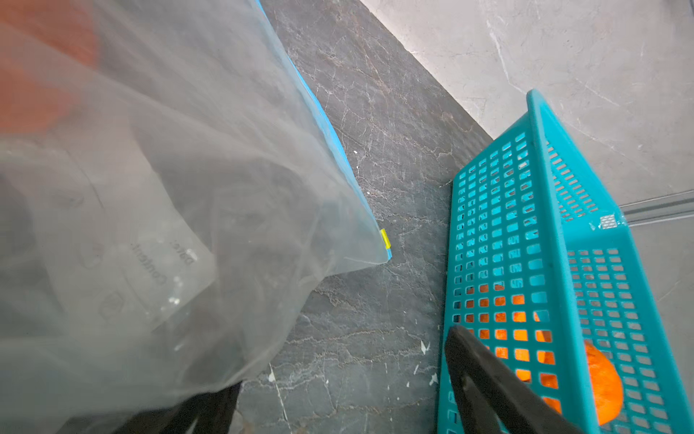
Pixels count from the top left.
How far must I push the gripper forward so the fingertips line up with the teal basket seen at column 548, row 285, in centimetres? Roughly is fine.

5

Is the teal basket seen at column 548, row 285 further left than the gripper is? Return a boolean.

false

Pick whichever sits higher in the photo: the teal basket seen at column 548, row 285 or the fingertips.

the teal basket seen at column 548, row 285

